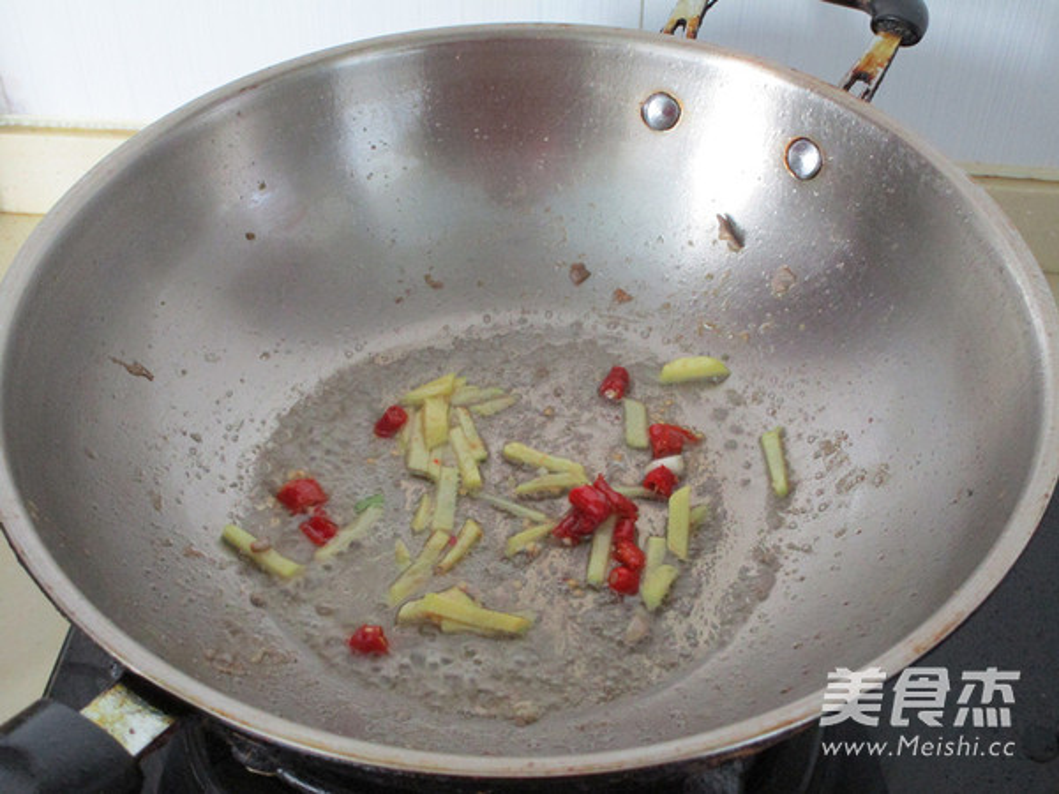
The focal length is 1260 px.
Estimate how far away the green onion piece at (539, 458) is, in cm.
39.5
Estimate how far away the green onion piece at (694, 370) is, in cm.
42.2
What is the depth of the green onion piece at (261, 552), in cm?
36.7
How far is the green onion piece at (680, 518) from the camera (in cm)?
37.4
